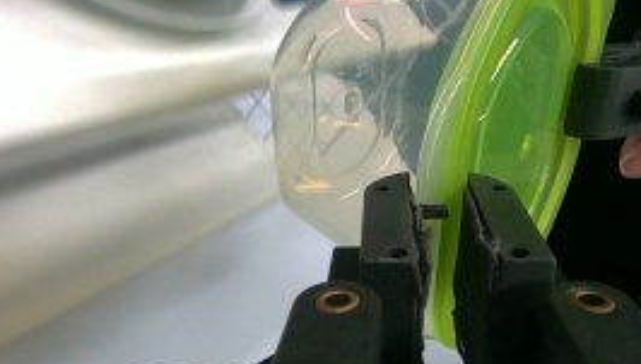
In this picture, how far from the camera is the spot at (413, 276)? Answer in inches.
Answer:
Its depth is about 2.9 in.
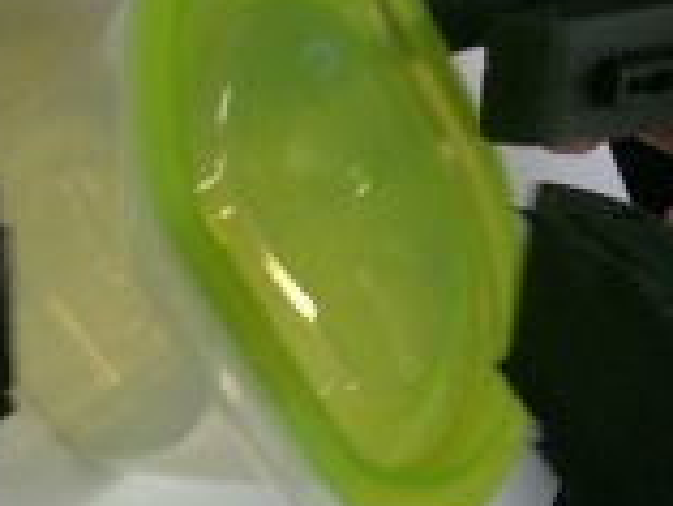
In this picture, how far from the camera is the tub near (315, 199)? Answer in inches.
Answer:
Its depth is about 5.7 in.
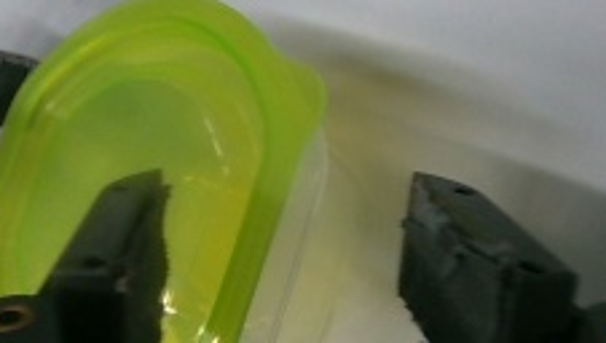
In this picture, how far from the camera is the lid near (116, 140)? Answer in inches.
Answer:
Its depth is about 5.1 in.
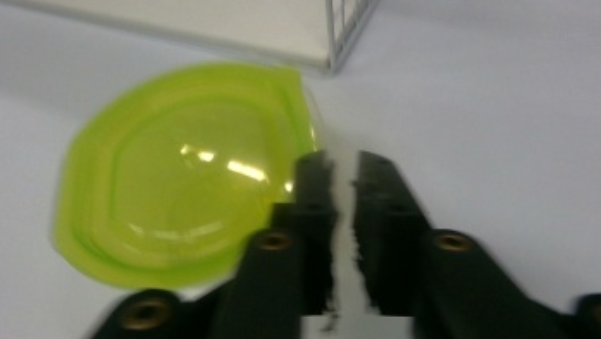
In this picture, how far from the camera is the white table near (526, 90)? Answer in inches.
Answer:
Its depth is about 8.6 in.
